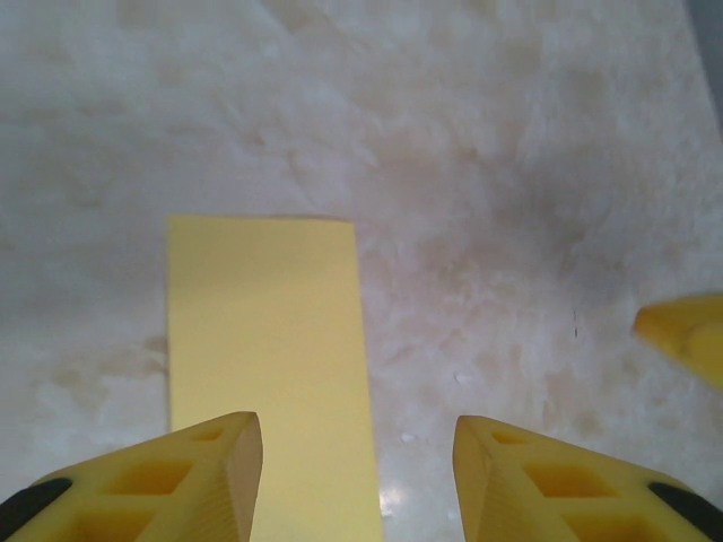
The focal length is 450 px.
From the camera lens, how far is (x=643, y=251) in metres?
0.388

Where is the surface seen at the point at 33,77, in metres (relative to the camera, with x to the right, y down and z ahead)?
(-0.142, -0.088, 0.195)

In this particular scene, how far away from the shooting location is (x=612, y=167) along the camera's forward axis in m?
0.387

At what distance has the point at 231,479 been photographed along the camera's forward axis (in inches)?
2.92

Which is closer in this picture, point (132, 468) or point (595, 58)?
point (132, 468)

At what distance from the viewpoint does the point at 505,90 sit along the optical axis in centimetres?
33.7

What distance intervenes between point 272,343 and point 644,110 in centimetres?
42.7

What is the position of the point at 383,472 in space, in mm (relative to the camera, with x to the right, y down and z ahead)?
(16, 108, 242)

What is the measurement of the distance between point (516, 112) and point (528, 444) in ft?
1.044

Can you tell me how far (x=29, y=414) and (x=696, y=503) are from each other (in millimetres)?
213

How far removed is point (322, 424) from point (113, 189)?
15.3cm

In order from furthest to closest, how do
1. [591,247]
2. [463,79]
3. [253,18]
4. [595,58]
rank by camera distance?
1. [595,58]
2. [591,247]
3. [463,79]
4. [253,18]

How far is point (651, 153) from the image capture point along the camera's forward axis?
0.419 m

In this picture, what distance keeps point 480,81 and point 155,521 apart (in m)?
0.342

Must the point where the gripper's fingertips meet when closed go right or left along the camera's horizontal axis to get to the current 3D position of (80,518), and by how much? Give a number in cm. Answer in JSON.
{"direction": "left", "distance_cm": 3.7}

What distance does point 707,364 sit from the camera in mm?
173

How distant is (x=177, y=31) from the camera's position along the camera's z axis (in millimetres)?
228

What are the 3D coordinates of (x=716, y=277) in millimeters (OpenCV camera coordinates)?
(362, 2, 439)

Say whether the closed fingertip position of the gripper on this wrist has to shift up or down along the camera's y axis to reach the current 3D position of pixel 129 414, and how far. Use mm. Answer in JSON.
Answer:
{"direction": "down", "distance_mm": 27}

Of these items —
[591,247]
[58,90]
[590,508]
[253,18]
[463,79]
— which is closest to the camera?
[590,508]

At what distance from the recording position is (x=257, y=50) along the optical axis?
0.247 metres

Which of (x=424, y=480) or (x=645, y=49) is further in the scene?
(x=645, y=49)

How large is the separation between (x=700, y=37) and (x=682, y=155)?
0.576 ft

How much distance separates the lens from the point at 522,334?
1.000 feet

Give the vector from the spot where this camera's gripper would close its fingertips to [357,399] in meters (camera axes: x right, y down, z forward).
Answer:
(0.001, 0.033, 0.148)

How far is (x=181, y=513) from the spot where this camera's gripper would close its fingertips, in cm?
4.3

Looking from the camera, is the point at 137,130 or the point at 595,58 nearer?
the point at 137,130
